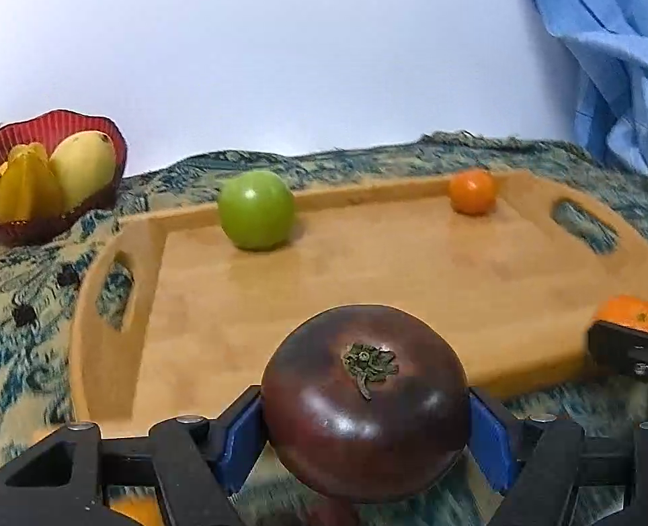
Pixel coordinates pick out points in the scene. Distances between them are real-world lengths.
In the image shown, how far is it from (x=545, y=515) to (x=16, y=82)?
86.1cm

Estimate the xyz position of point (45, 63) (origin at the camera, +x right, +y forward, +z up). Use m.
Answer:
(-0.443, 0.657, 0.312)

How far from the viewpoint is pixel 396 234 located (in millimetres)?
386

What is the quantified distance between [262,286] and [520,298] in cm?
16.8

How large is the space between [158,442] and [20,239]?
1.637ft

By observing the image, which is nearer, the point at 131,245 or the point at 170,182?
the point at 131,245

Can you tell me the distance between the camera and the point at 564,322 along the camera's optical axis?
0.274 metres

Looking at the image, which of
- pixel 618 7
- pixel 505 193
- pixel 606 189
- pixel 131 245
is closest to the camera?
pixel 131 245

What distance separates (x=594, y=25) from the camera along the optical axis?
668 millimetres

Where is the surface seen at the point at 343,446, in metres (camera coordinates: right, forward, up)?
(0.004, 0.120, -0.046)

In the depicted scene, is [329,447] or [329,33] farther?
[329,33]

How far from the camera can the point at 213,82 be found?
2.380ft

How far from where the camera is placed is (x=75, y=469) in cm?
7.7

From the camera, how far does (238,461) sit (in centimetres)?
11.2

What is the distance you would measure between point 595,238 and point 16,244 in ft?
1.894

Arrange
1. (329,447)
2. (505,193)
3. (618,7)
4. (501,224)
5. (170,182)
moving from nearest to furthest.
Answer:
(329,447) < (501,224) < (505,193) < (170,182) < (618,7)

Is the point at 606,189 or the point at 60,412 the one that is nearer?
the point at 60,412

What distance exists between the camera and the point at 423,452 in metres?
0.122

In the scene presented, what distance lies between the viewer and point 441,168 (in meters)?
0.572

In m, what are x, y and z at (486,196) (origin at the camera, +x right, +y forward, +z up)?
(0.133, 0.397, 0.055)

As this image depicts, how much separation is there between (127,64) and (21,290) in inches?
17.81

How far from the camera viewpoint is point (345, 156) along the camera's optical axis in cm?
67.6

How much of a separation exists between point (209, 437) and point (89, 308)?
195 millimetres
